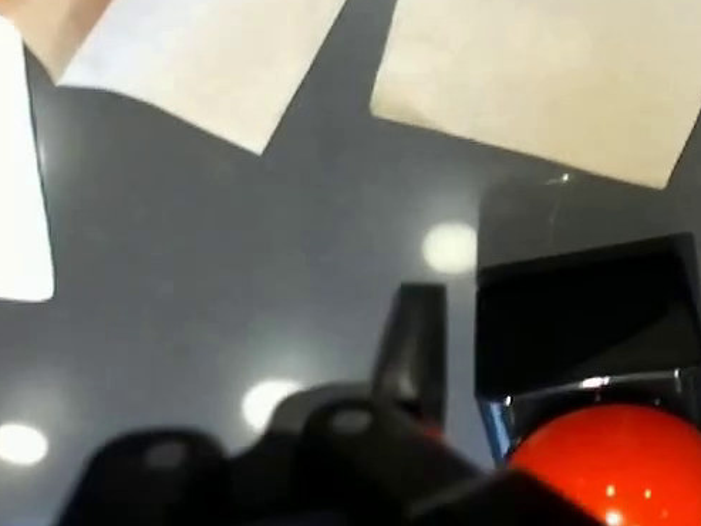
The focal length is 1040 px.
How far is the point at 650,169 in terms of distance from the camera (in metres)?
0.431

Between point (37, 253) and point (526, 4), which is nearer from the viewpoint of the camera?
point (526, 4)

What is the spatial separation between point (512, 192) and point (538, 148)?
0.024 m

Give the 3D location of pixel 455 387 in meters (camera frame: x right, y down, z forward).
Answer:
(0.052, 0.061, 0.514)

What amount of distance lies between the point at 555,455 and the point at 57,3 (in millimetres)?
256

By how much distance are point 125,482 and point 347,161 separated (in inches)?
13.72

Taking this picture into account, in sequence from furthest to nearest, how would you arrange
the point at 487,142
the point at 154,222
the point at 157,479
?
the point at 154,222 → the point at 487,142 → the point at 157,479

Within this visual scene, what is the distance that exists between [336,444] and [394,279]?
0.370 metres

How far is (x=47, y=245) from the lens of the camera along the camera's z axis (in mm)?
495

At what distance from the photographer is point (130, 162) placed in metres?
0.464

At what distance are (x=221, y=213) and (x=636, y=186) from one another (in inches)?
7.15

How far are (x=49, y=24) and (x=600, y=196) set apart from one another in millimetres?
230

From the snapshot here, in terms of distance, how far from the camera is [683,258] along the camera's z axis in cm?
45.4

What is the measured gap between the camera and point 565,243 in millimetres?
459

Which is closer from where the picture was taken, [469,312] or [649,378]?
[649,378]

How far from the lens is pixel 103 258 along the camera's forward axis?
495 millimetres

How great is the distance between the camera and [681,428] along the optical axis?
39.2 cm

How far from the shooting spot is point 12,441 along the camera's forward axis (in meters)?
0.571

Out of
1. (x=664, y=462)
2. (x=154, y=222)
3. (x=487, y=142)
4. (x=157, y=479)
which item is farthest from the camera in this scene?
(x=154, y=222)

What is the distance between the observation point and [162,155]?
460 mm

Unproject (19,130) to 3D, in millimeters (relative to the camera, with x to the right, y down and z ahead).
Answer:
(-134, -56, 461)

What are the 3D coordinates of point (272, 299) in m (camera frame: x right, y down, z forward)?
(-0.034, 0.016, 0.498)

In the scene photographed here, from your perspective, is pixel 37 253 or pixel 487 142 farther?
pixel 37 253
